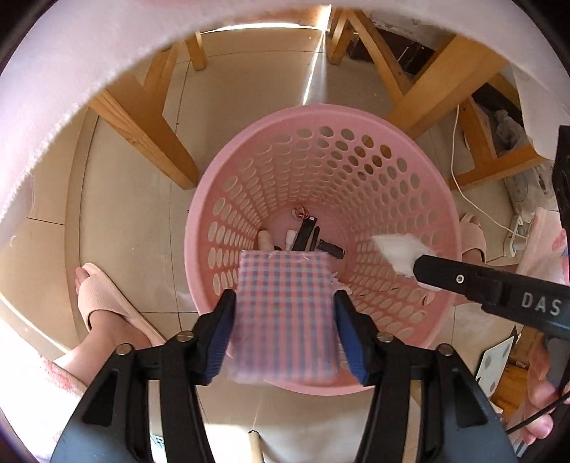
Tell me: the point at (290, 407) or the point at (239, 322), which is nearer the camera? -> point at (239, 322)
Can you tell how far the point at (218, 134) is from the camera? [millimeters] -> 376
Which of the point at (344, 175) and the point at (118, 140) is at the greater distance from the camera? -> point at (118, 140)
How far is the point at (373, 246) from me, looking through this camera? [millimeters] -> 304
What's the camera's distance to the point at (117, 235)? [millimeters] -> 337
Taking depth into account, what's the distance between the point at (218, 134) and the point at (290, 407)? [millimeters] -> 556
